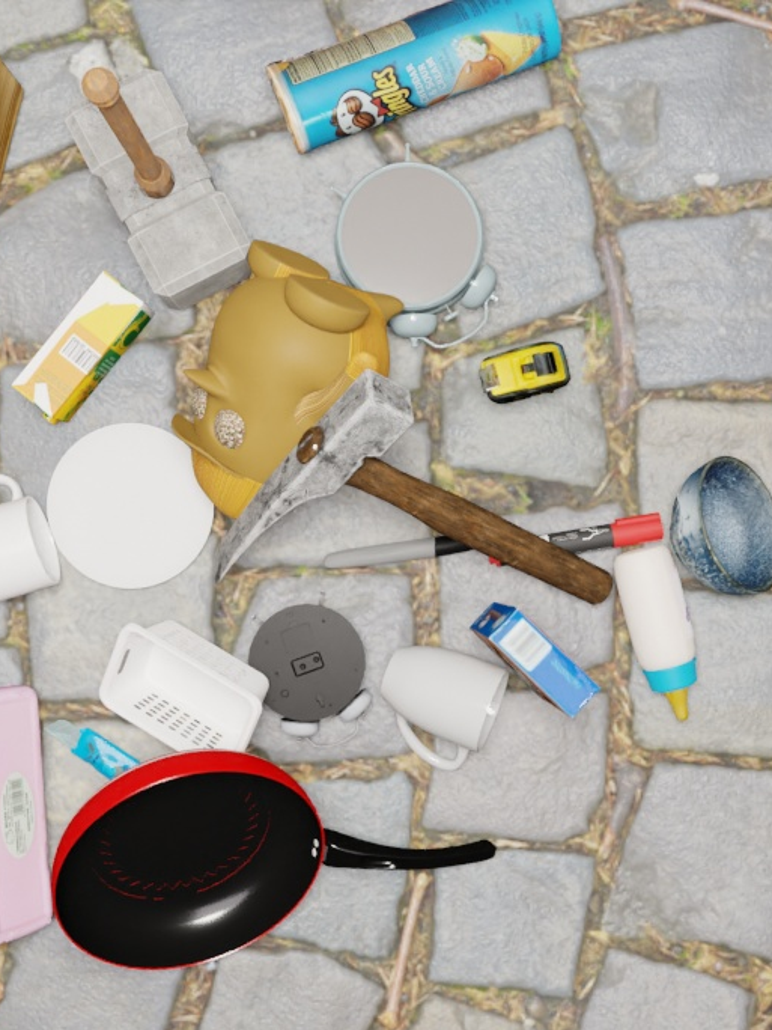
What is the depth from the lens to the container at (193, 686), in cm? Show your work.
Opposite edges: (112, 649), (253, 734)
Real size across the line of sight ≈ 13.1 cm
Apparent size = √((253 - 112)² + (734 - 649)²) = 165 px
Focal length ≈ 1380 px
Depth = focal length · real size / apparent size = 1380 · 13.1 / 165 = 109.6 cm
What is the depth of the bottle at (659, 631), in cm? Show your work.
Opposite edges: (638, 547), (685, 720)
Real size across the line of sight ≈ 14.7 cm
Apparent size = √((685 - 638)² + (720 - 547)²) = 179 px
Depth = focal length · real size / apparent size = 1380 · 14.7 / 179 = 113.3 cm
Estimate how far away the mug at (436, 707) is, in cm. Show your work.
Opposite edges: (379, 685), (493, 726)
Real size across the line of sight ≈ 9.8 cm
Apparent size = √((493 - 379)² + (726 - 685)²) = 121 px
Depth = focal length · real size / apparent size = 1380 · 9.8 / 121 = 111.8 cm
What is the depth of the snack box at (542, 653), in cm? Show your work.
Opposite edges: (484, 610), (584, 705)
Real size across the line of sight ≈ 10.8 cm
Apparent size = √((584 - 484)² + (705 - 610)²) = 138 px
Depth = focal length · real size / apparent size = 1380 · 10.8 / 138 = 108.0 cm
